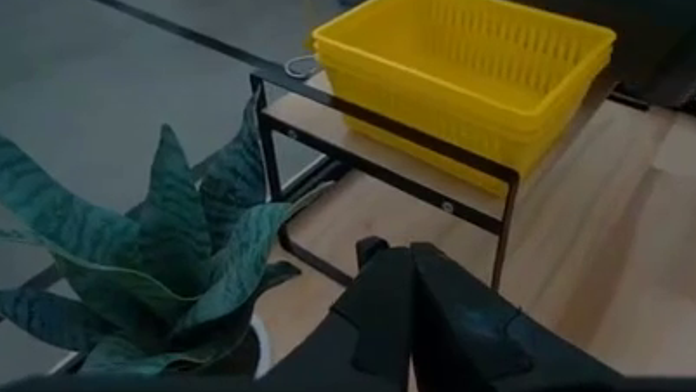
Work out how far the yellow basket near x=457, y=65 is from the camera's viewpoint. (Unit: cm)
roughly 40.5 centimetres

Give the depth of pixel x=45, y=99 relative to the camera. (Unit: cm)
roughly 248.6 centimetres

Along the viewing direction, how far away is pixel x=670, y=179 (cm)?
roughly 55.3 centimetres

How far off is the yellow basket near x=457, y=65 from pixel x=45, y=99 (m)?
roughly 2.535 metres

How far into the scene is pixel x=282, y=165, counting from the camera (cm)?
roughly 56.4 centimetres

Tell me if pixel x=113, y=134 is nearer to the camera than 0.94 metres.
no

